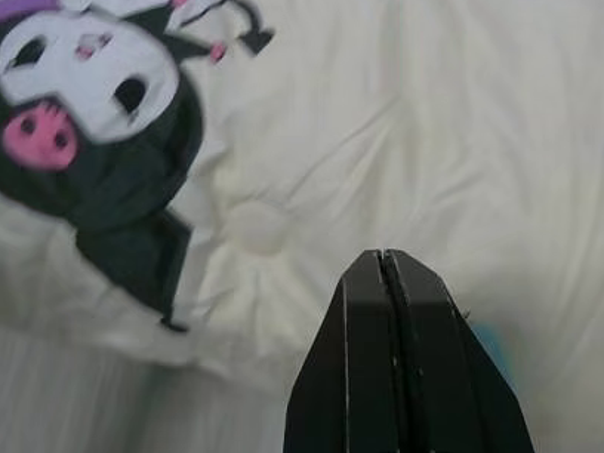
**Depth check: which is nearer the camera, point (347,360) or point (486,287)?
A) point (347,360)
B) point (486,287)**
A

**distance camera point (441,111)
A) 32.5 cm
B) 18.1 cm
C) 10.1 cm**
A

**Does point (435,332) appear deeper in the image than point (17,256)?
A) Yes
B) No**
B

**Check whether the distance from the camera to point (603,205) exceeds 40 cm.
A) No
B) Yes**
A

